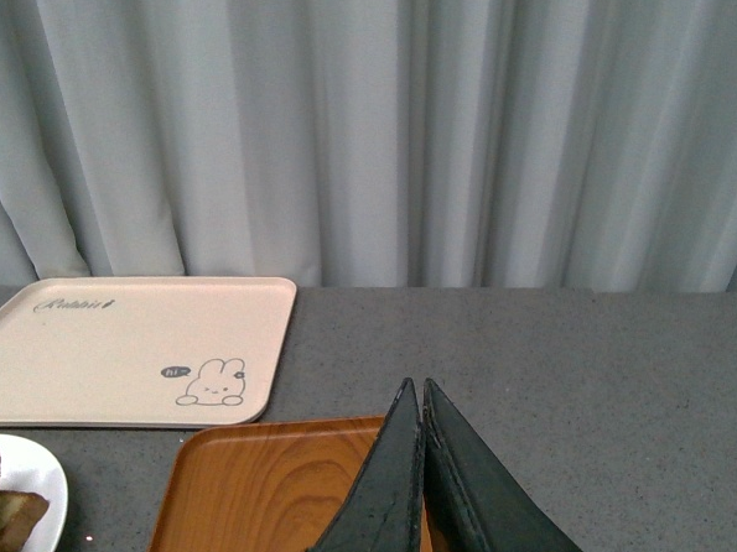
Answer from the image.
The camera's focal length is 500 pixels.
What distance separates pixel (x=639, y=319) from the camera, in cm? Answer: 62.4
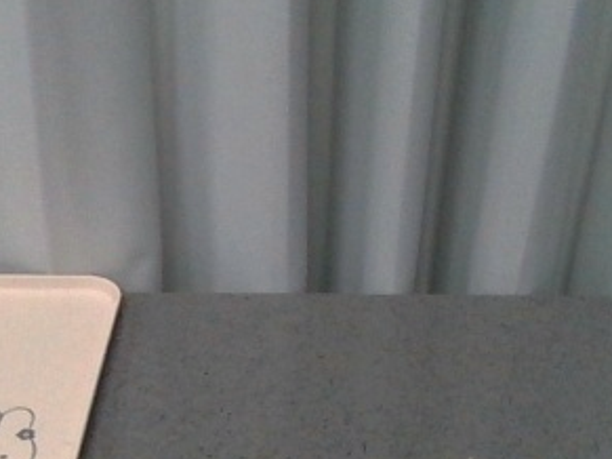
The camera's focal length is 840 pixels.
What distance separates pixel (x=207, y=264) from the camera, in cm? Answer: 70.1
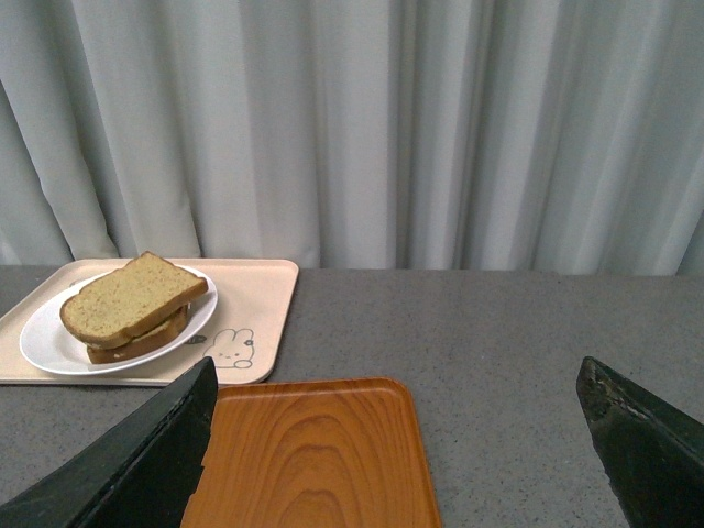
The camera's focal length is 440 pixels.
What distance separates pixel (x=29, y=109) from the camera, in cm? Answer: 56.5
